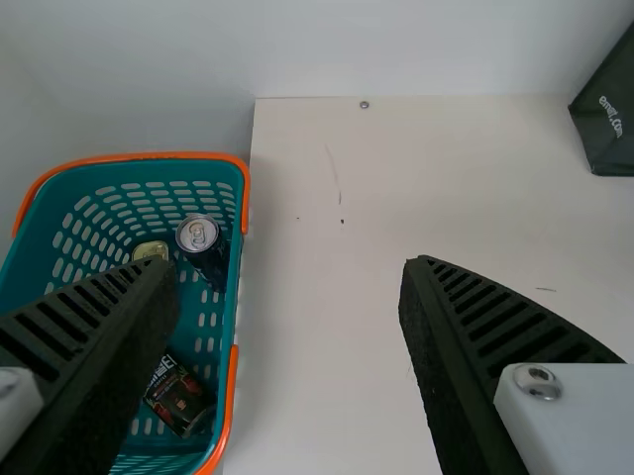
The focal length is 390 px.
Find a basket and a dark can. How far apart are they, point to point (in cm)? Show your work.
Basket: pixel (89, 210), depth: about 54.1 cm
Dark can: pixel (201, 241), depth: about 48.2 cm
Gap in the image plane: about 18.2 cm
Depth gap = 54.1 - 48.2 = 5.9 cm
Total distance = sqrt(gap in the image plane^2 + depth gap^2) = sqrt(18.2^2 + 5.9^2) = 19.1 cm
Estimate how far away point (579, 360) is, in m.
0.075
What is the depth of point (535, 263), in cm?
47.0
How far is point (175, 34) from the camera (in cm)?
51.8
